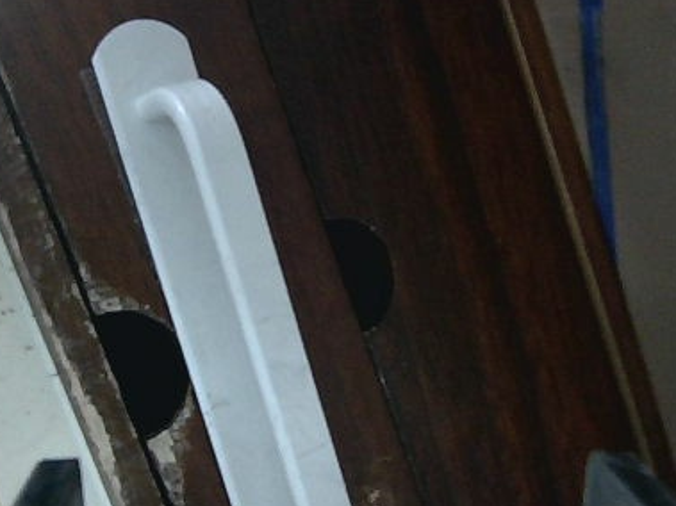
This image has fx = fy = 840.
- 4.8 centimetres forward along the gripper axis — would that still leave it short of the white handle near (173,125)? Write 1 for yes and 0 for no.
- 1
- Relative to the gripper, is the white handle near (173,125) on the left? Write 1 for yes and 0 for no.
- 1
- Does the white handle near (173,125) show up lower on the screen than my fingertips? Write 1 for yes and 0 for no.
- 0
